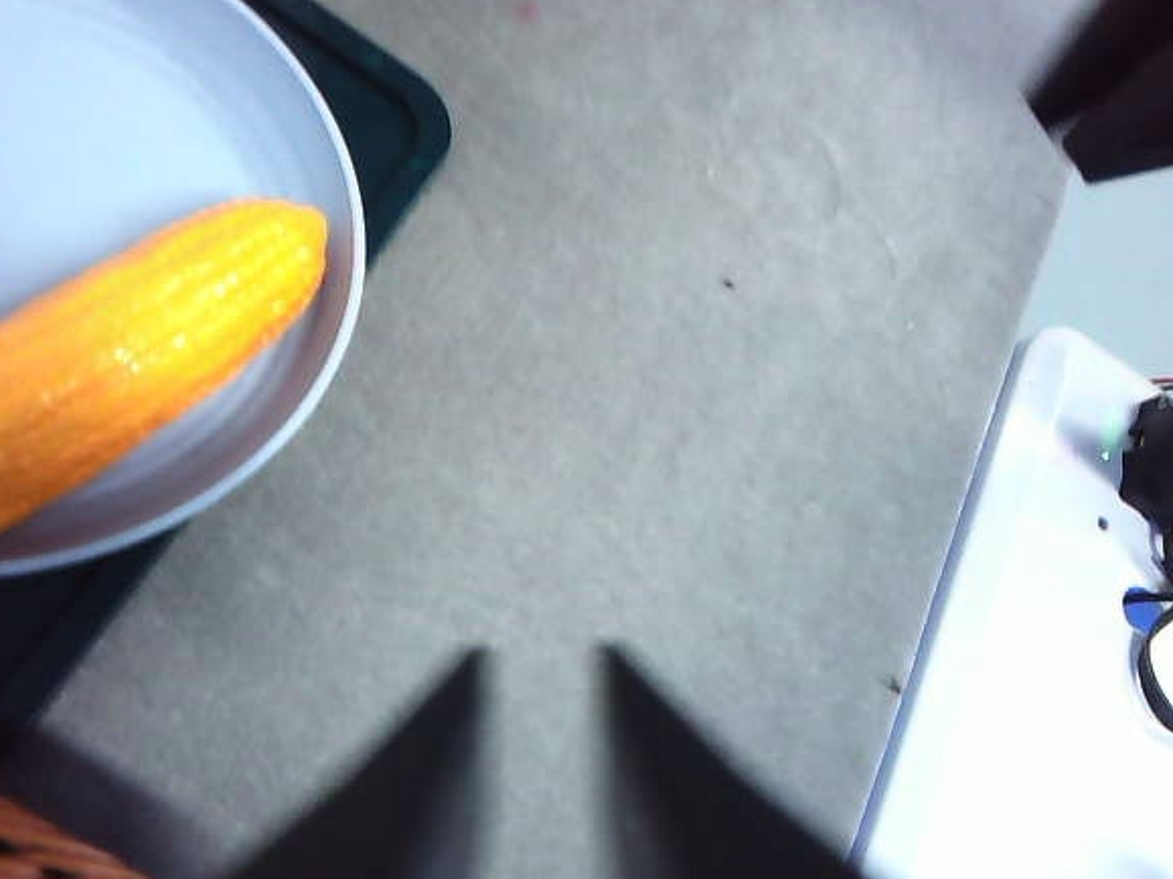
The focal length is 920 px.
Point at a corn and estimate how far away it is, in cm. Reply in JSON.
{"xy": [49, 395], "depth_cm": 22.5}
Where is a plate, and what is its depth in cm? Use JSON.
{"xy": [75, 102], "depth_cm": 28.9}
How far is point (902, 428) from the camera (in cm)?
37.2
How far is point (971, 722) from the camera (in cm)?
34.1
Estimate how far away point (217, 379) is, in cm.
25.6
